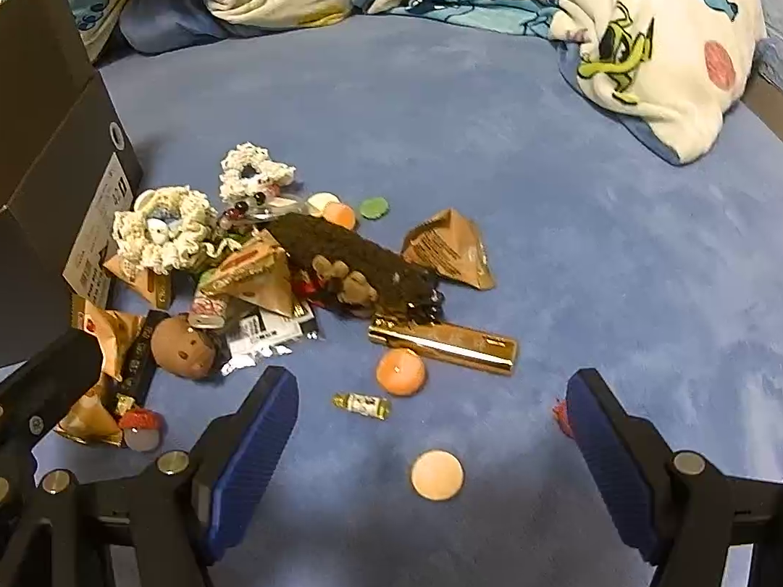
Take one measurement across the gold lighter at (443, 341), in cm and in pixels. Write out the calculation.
Physical size: about 8.2 cm
Opposite edges: (370, 325), (516, 358)
Size in pixels = sqrt((516 - 370)^2 + (358 - 325)^2) = 150 px
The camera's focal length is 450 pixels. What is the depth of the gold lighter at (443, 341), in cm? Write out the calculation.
Distance from the camera = focal length * physical size / size in pixels = 450 * 8.2 / 150 = 24.6 cm
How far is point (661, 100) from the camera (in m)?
0.349
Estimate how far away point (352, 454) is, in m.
0.204
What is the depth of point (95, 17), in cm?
55.2
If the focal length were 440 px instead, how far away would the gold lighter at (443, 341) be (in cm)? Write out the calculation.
Distance from the camera = focal length * physical size / size in pixels = 440 * 8.2 / 150 = 24.1 cm
